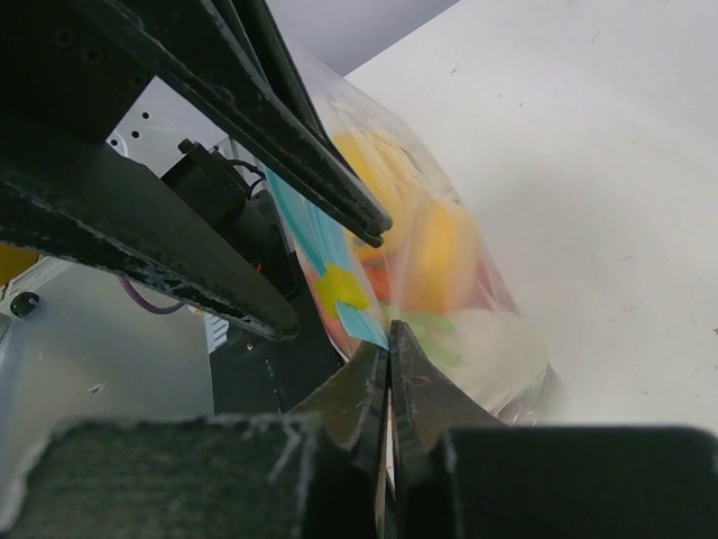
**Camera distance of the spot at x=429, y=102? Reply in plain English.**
Close to 586 millimetres.

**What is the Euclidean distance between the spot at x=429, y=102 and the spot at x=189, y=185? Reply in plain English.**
Somewhere around 296 millimetres.

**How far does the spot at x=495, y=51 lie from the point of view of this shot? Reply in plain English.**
Maybe 582 millimetres.

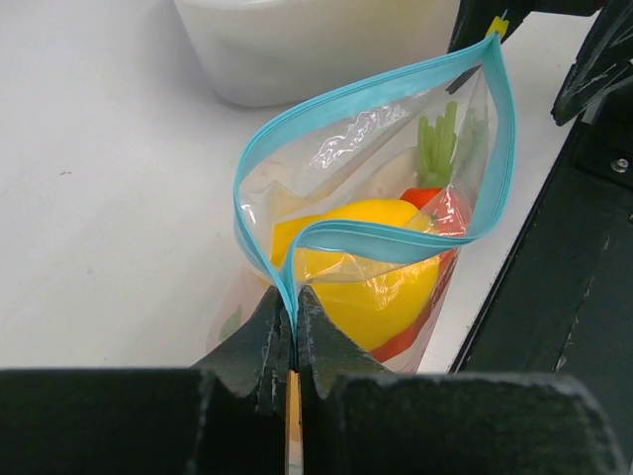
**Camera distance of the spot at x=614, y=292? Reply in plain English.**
Close to 368 millimetres.

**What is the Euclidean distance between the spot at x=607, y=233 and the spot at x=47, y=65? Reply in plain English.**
Somewhere around 643 millimetres.

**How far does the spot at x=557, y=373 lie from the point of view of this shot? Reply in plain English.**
Maybe 337 millimetres.

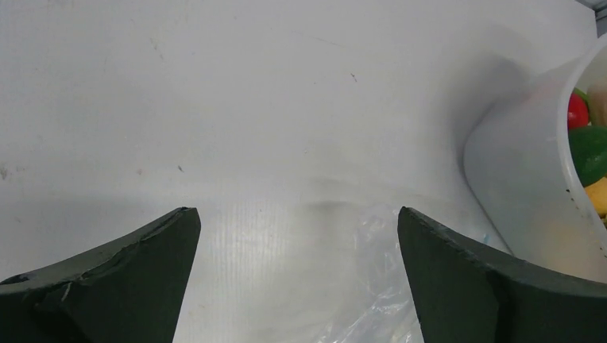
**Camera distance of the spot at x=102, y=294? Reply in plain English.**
Close to 79 millimetres.

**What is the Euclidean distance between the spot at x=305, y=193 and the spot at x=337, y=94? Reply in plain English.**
Somewhere around 128 millimetres.

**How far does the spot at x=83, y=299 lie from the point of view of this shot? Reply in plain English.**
Maybe 72 millimetres.

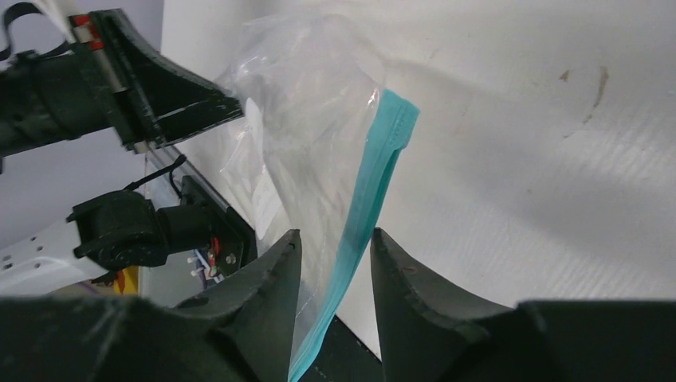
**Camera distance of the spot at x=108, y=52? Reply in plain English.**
Close to 223 millimetres.

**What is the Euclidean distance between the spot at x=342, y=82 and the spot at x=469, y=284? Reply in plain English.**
Somewhere around 178 millimetres.

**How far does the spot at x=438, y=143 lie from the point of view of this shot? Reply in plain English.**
Maybe 223 millimetres.

